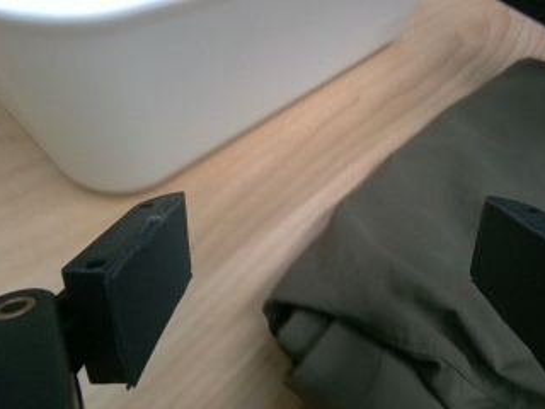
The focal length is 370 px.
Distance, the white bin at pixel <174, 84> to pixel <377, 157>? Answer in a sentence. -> The distance from the white bin at pixel <174, 84> to pixel <377, 157> is 0.123 m.
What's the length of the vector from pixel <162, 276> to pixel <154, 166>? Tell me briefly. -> distance from pixel <162, 276> to pixel <154, 166> is roughly 0.094 m
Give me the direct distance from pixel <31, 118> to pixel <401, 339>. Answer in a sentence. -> A string stretched from pixel <31, 118> to pixel <401, 339> would measure 0.157 m.
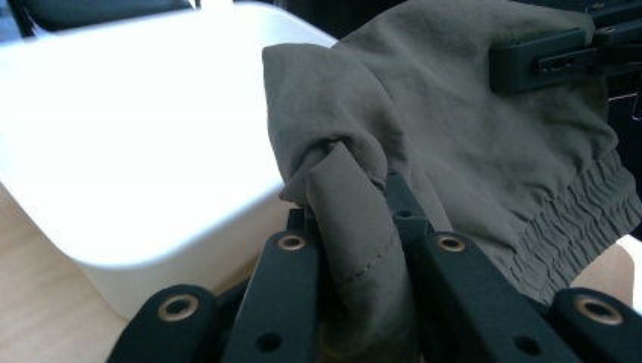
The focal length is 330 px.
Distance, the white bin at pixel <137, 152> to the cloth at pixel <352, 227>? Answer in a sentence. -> The distance from the white bin at pixel <137, 152> to the cloth at pixel <352, 227> is 0.289 m.
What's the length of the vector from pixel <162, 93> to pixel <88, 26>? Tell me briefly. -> distance from pixel <162, 93> to pixel <88, 26> is roughly 0.668 m
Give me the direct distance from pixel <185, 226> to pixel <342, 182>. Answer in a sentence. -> A string stretched from pixel <185, 226> to pixel <342, 182> would measure 0.216 m.
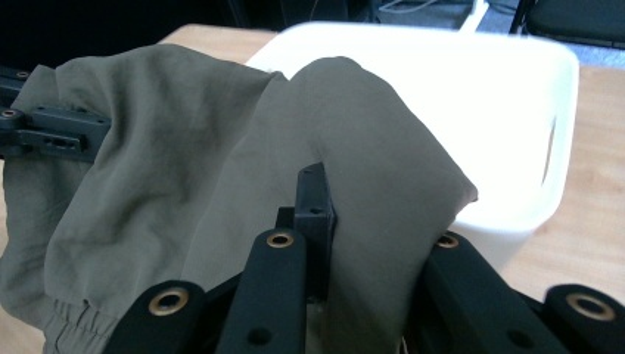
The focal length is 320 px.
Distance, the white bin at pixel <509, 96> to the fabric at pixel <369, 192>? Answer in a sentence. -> The distance from the white bin at pixel <509, 96> to the fabric at pixel <369, 192> is 0.290 m.
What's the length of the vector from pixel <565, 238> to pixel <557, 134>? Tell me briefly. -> distance from pixel <565, 238> to pixel <557, 134> is roughly 0.090 m
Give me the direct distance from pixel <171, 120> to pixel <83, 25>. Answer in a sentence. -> A string stretched from pixel <171, 120> to pixel <83, 25> would measure 1.332 m.
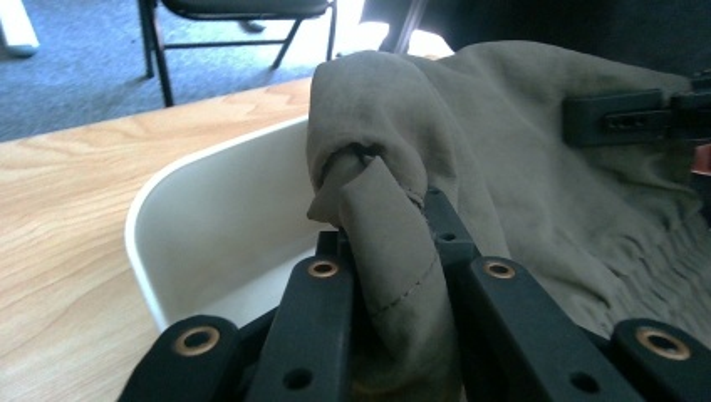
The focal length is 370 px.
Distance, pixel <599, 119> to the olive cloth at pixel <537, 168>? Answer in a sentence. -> The distance from pixel <599, 119> to the olive cloth at pixel <537, 168> is 0.036 m.
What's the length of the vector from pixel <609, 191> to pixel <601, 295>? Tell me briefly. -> distance from pixel <609, 191> to pixel <601, 295> is roughly 0.060 m
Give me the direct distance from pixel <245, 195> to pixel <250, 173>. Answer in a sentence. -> A string stretched from pixel <245, 195> to pixel <250, 173> would measure 0.014 m.
